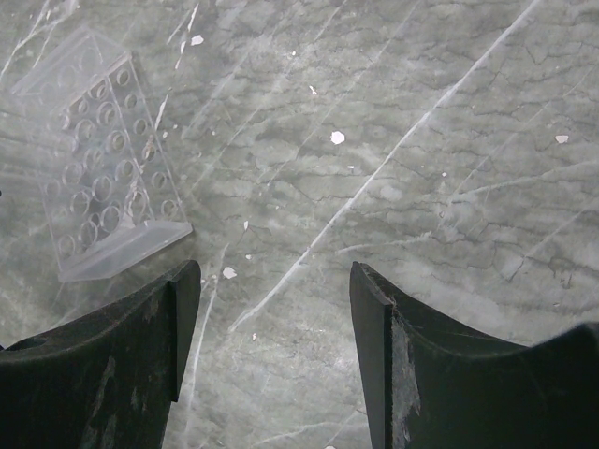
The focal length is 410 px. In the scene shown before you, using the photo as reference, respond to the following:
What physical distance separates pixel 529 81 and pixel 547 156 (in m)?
0.034

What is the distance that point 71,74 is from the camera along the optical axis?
283 mm

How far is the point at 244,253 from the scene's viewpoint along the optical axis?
224mm

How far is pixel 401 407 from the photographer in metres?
0.089

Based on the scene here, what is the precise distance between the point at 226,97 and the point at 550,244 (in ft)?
0.588

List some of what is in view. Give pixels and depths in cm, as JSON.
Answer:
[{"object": "rack", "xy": [106, 168], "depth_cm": 26.6}]

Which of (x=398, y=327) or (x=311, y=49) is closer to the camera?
(x=398, y=327)

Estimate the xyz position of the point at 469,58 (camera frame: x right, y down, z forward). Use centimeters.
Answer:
(7.7, -7.6, 18.5)

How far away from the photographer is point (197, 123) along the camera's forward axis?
0.240m

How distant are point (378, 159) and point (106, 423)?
15.9 centimetres

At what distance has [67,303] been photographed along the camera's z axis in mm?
275

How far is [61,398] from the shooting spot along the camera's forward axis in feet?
0.207

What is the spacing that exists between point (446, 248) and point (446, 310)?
0.091ft

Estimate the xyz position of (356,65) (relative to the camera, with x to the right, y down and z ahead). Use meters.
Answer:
(0.028, -0.081, 0.205)

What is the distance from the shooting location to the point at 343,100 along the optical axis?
0.678 ft

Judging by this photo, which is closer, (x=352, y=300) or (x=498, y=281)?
(x=352, y=300)

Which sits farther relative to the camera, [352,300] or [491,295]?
[491,295]

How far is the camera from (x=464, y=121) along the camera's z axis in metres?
0.185
